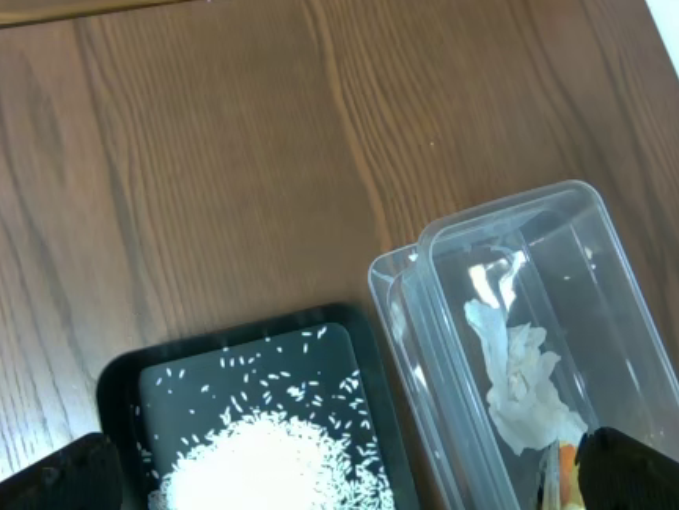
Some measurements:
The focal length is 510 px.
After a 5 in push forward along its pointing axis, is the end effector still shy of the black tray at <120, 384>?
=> yes
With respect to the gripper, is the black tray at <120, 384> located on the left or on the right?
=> left
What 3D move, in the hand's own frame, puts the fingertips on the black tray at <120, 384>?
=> 6.3 in left / 6.1 in down / 8.7 in forward
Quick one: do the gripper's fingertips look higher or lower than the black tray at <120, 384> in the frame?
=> lower
